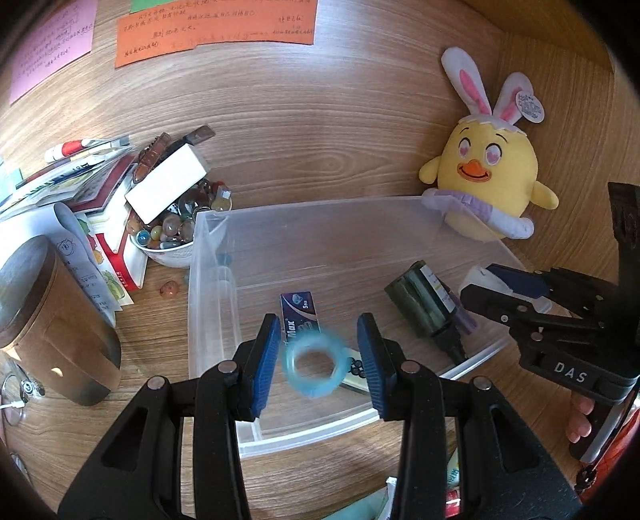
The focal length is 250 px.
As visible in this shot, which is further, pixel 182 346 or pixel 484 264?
pixel 484 264

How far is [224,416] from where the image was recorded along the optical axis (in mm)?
53

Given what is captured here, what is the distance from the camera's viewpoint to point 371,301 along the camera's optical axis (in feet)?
0.724

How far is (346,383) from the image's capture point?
148 millimetres

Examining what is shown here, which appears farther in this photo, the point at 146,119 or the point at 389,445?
the point at 146,119

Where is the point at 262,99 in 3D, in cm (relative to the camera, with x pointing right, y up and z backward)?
(-6.0, 16.8, -21.5)

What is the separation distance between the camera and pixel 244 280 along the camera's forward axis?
22.1 cm

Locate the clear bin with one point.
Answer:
[212,320]

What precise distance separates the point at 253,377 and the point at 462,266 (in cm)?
25.0

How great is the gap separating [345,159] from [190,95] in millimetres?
204

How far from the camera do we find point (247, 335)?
0.609 ft

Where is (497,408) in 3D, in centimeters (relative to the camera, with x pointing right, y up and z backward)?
(5.3, -4.5, -4.9)

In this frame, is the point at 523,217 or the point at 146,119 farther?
the point at 523,217

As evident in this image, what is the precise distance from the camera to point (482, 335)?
0.195 metres

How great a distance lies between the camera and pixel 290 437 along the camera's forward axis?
0.076 metres

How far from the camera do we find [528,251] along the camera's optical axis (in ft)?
0.969

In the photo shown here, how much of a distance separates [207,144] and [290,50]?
0.135 metres

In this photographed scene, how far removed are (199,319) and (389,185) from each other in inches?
12.94
